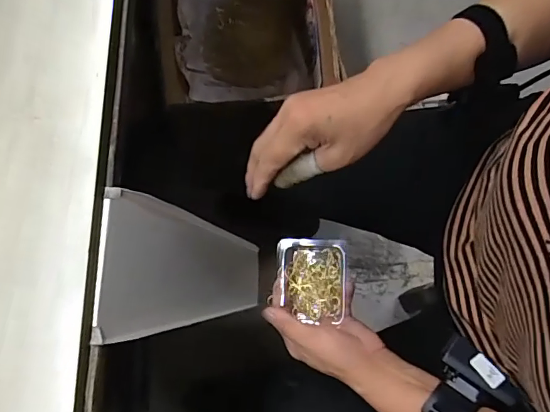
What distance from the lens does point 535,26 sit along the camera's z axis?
14.52 inches

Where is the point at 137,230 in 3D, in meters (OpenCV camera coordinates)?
(-0.111, 0.020, 0.374)

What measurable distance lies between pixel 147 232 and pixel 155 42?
554mm

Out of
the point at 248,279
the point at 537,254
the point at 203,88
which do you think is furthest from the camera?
the point at 203,88

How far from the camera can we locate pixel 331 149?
35.3 cm

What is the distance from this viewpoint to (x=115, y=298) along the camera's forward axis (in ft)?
1.153

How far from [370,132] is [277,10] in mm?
805

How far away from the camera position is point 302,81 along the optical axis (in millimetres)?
1054

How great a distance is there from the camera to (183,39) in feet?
3.186

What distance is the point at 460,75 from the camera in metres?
0.373

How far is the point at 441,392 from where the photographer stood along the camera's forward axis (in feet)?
1.328

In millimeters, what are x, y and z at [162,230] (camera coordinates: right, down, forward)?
(-95, 21, 389)

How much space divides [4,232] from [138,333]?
124mm

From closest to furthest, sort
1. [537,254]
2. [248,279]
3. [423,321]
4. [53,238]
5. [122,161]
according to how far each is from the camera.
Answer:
[537,254] → [53,238] → [248,279] → [423,321] → [122,161]

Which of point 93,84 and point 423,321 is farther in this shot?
point 423,321

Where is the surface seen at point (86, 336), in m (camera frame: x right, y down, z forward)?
(-0.136, 0.094, 0.332)

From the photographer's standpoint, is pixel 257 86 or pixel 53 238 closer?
pixel 53 238

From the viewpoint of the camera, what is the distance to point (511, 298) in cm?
32.8

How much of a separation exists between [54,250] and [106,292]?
1.91 inches

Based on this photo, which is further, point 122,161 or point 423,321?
point 122,161

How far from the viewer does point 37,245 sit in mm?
339

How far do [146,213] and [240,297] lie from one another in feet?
0.401

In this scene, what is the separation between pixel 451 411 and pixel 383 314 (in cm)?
67.8
